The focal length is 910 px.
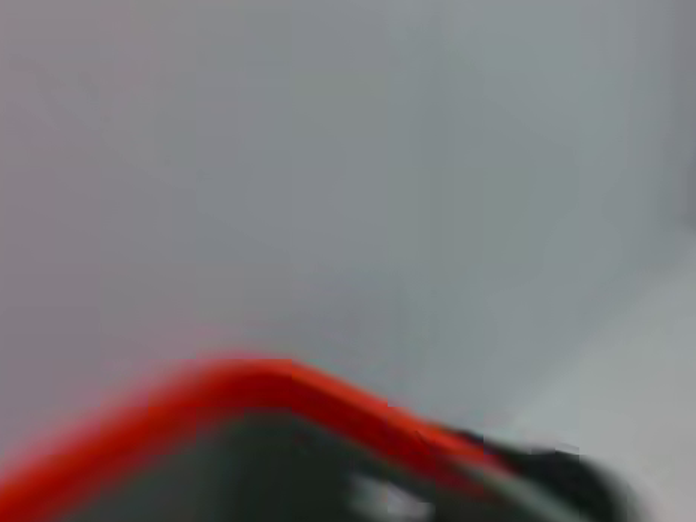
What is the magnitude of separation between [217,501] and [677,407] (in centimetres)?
36.4

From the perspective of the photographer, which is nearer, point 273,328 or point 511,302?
point 273,328

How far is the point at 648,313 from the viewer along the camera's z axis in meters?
0.745

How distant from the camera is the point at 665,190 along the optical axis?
76.9cm

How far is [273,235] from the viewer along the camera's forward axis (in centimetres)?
45.4

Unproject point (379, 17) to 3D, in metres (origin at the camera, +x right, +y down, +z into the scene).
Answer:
(0.016, -0.126, 0.468)

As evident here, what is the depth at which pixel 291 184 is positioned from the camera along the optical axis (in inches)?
17.87

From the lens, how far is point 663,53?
704mm

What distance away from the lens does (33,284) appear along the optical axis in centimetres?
36.5

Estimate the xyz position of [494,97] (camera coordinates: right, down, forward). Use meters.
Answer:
(0.091, -0.101, 0.561)

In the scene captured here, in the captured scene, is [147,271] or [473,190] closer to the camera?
[147,271]

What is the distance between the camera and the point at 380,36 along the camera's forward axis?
0.473 metres

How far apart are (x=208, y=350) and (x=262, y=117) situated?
114 mm

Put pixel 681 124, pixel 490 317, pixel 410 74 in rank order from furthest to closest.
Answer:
pixel 681 124, pixel 490 317, pixel 410 74

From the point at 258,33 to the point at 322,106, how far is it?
0.188 ft

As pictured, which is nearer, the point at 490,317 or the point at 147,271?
the point at 147,271

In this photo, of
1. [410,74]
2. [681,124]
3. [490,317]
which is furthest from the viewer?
[681,124]

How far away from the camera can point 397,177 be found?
1.688 ft

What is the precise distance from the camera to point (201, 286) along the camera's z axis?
1.399 feet

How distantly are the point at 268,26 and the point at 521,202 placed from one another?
0.260m

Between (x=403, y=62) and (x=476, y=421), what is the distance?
0.910 ft

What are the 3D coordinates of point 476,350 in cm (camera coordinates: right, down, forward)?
(8.8, 6.2, 62.2)
